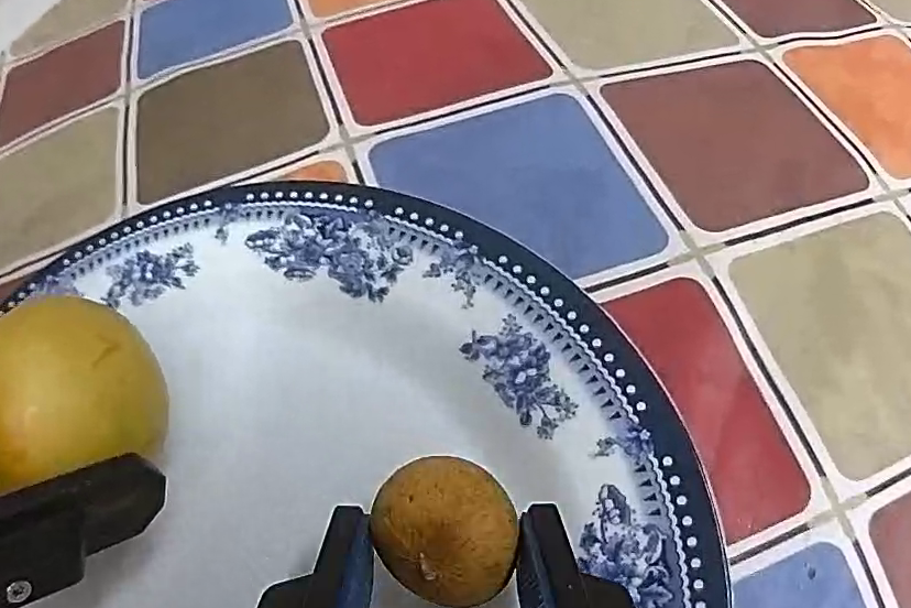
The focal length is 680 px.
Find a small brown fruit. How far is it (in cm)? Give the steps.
Pixel: (442, 517)
Edge pixels: (377, 494), (512, 562)
Apparent span = sqrt((512 - 377)^2 + (562 - 494)^2) = 151 px
Actual span: about 2.6 cm
Distance from the camera = focal length * actual span / apparent span = 680 * 2.6 / 151 = 11.7 cm
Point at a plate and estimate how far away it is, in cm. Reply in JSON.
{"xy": [332, 337], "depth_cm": 16.3}
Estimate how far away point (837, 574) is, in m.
0.13
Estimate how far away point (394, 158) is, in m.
0.20
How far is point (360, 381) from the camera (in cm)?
15.7
